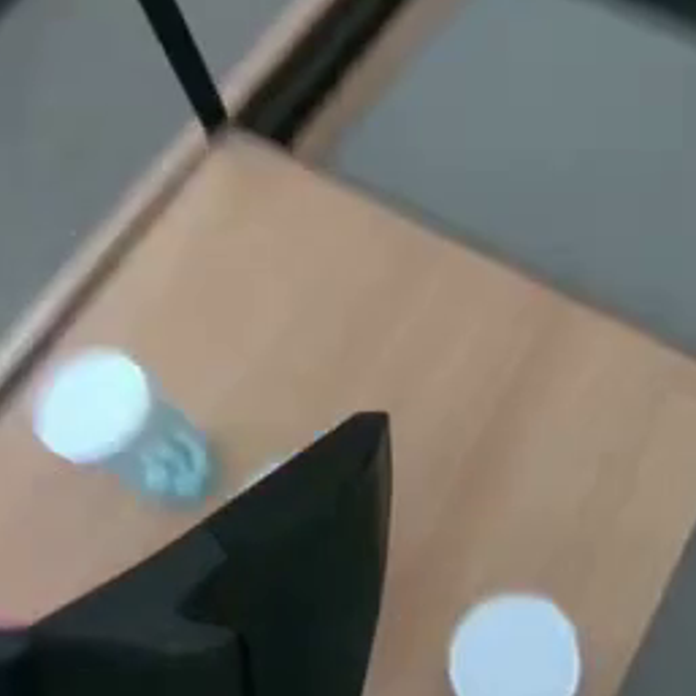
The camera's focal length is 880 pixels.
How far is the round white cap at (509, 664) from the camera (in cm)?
21.0
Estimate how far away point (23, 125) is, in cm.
139.2
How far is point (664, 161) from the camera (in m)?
0.346
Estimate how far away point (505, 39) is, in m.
0.373
